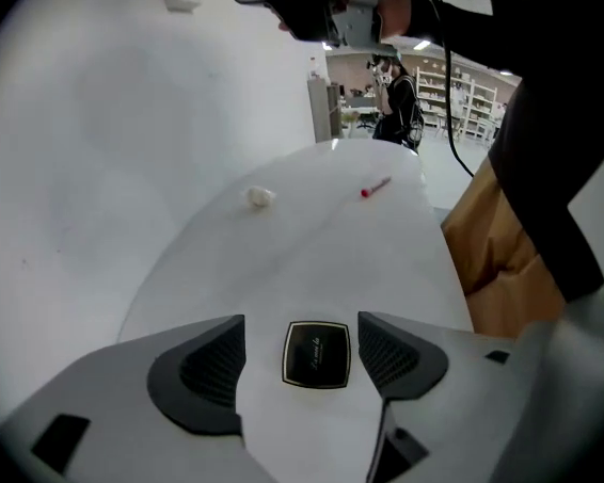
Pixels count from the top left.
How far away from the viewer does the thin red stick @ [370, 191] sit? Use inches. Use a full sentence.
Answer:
The thin red stick @ [370, 191] has a depth from the camera of 12.6 in.
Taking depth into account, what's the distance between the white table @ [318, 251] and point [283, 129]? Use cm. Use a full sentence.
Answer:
The Euclidean distance from the white table @ [318, 251] to point [283, 129] measures 75.6 cm.
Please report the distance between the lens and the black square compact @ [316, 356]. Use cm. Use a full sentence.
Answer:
The black square compact @ [316, 356] lies at roughly 12.9 cm from the camera.
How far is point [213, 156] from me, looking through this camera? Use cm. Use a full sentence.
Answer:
From the viewpoint of this photo, point [213, 156] is 39.6 cm away.
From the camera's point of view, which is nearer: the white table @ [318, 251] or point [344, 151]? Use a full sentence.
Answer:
Between the white table @ [318, 251] and point [344, 151], the one closer to the camera is the white table @ [318, 251].
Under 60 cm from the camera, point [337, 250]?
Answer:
Yes.
